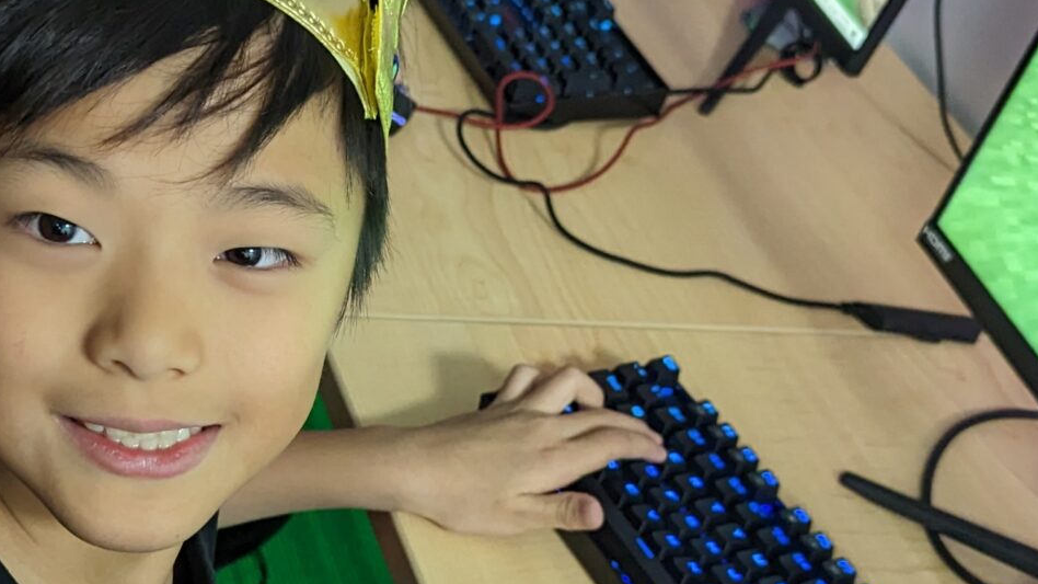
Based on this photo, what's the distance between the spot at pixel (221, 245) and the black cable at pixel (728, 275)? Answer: 49cm
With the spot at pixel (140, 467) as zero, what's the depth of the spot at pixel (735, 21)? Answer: 65cm
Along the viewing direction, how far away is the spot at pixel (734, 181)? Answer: 125cm
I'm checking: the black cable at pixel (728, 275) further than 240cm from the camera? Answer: No
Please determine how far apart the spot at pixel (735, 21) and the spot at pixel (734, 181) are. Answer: 18cm
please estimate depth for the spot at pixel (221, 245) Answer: 75cm
